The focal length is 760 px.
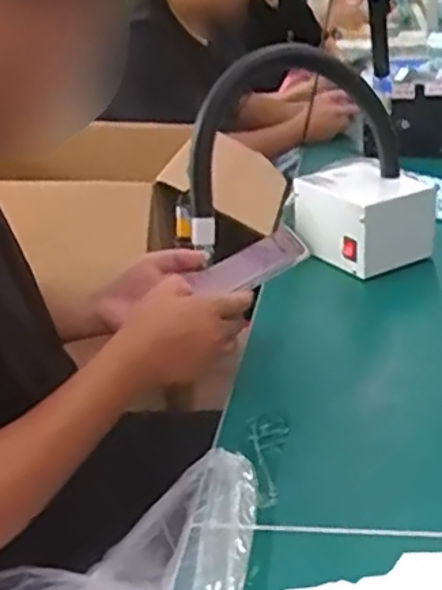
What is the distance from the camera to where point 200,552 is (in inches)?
22.46

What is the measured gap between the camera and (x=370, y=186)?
103.4 cm

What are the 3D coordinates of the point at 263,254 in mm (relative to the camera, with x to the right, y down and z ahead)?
(46, -42, 821)

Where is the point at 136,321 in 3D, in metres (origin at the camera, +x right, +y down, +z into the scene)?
(-0.074, 0.025, 0.696)

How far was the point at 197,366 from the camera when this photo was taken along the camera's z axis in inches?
28.51

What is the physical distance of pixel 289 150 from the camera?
166.9 centimetres

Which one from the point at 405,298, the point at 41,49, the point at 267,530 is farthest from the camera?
the point at 405,298

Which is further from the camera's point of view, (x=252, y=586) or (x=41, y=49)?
(x=41, y=49)

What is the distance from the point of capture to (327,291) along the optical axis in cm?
100.0

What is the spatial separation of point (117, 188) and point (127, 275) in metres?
0.23

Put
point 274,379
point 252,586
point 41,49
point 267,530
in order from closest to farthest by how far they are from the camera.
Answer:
point 252,586 < point 267,530 < point 41,49 < point 274,379

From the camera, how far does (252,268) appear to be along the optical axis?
0.82 meters

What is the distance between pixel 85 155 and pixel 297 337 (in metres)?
0.49

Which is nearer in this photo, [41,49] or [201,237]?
[41,49]

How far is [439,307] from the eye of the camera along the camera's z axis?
3.222 feet

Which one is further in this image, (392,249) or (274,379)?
(392,249)

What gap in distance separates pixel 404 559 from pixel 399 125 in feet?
3.75

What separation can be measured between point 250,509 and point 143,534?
126mm

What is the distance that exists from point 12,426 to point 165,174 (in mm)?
589

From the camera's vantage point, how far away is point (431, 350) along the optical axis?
36.80 inches

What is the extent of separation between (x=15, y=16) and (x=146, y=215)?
16.33 inches

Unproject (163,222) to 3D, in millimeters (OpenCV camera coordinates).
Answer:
(-77, -99, 1095)

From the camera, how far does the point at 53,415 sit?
2.129ft
